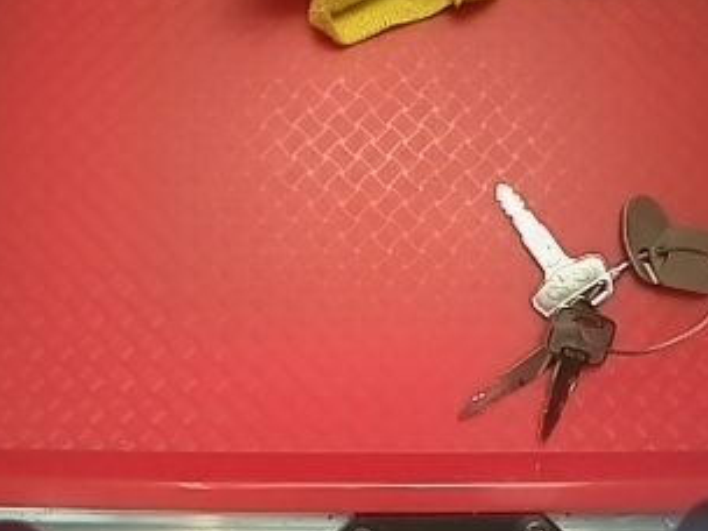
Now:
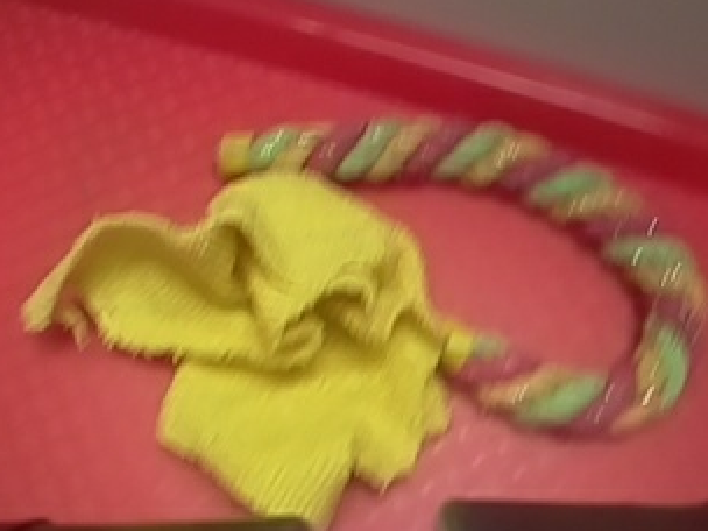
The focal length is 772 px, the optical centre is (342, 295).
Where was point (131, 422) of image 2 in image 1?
[281, 65]
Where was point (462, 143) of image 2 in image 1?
out of view
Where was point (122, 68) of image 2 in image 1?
out of view
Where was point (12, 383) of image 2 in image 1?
[182, 68]
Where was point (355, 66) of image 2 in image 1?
out of view
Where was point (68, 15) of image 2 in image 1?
out of view
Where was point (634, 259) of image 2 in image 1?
out of view
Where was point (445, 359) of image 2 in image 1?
out of view
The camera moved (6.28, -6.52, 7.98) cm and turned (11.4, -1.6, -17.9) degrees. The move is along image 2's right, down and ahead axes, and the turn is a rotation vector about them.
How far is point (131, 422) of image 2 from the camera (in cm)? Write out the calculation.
In image 1: (281, 65)
Lens distortion: small
Corrected for the turn = (281, 65) rotated by (-11.4, 1.6, 17.9) degrees = (352, 219)
Parallax in x = 352 − 131 = 221 px
Pixels from centre = 352 − 342 = 10 px
Depth = (focal length × move right − pixels from centre × move ahead) / parallax = (772 × 6.28 − 10 × 7.98) / 221 = (4848.16 − 79.8) / 221 = 4768.36 / 221 = 21.6 cm
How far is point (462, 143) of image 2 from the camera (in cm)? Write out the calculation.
In image 1: out of view, so can't triangulate
Depth by eye ≈ 22.5 cm
